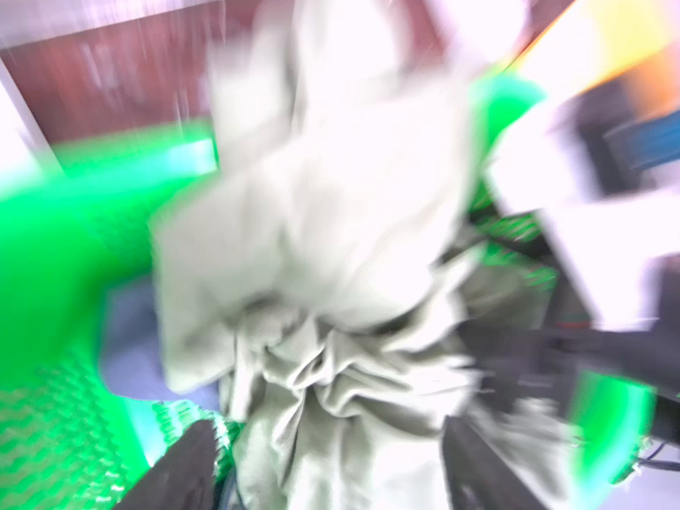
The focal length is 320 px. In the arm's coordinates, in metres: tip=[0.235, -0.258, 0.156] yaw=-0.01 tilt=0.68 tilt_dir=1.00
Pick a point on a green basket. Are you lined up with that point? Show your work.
Green basket: pixel (16, 451)
Spot straight below the gripper: (271, 372)
Gap right in the image ≈ -0.102 m
Gap up in the image ≈ -0.018 m
Image right, in the arm's axes = (cos(yaw), sin(yaw)) = (cos(-0.01), sin(-0.01)) = (1.000, -0.010)
Image up, in the arm's axes = (-sin(yaw), cos(yaw)) = (0.010, 1.000)
Move = gap right · image right + gap up · image up = -0.102 · (1.000, -0.010) + (-0.018) · (0.010, 1.000) = (-0.102, -0.017) m
Target = tip + move = (0.235, -0.258) + (-0.102, -0.017) = (0.133, -0.275) m
Length of the move = √((-0.102)² + (-0.017)²) = 0.103 m
Lined up (within 0.02 m)? 0.103 ≥ 0.02, so no
